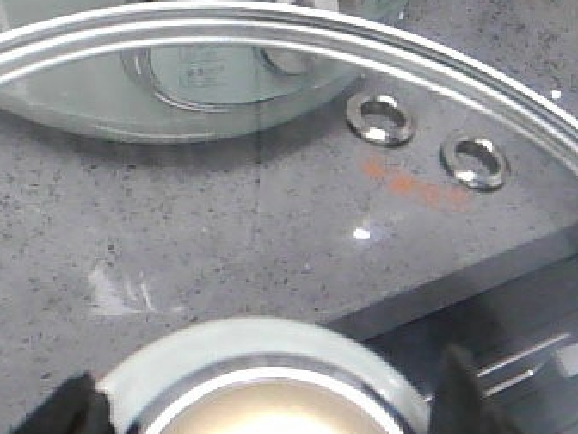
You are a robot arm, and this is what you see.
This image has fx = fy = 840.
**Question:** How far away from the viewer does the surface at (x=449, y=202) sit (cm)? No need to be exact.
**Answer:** ~37 centimeters

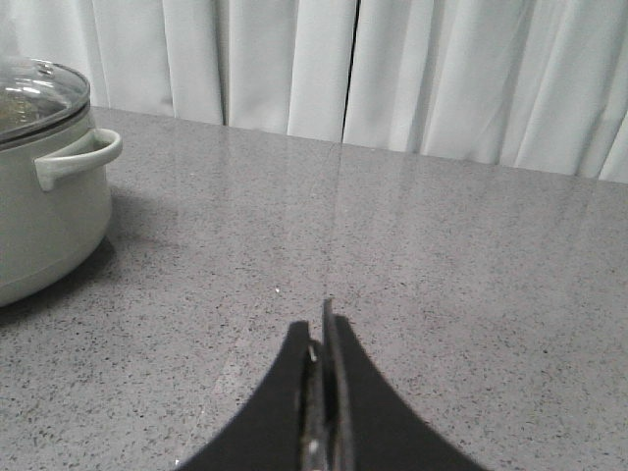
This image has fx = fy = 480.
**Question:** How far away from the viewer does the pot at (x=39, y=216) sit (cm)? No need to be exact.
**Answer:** ~35 centimeters

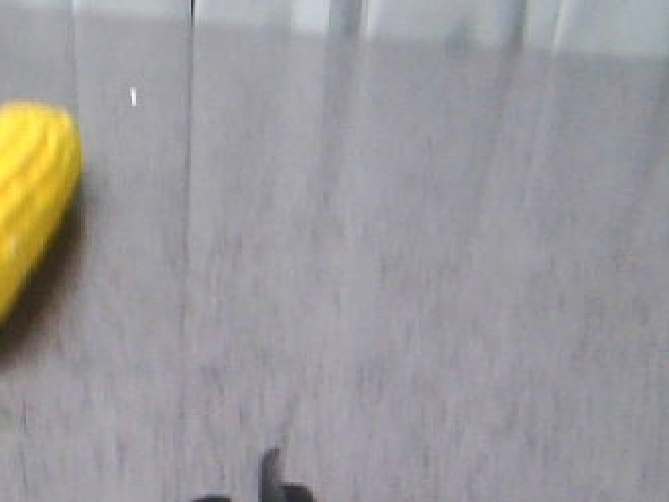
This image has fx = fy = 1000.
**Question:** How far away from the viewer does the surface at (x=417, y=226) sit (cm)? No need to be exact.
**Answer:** ~44 centimeters

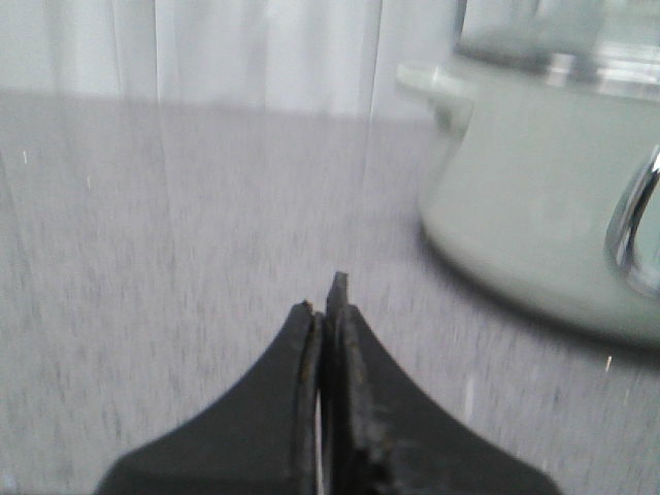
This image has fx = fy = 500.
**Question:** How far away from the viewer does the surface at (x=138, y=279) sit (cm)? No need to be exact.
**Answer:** ~31 centimeters

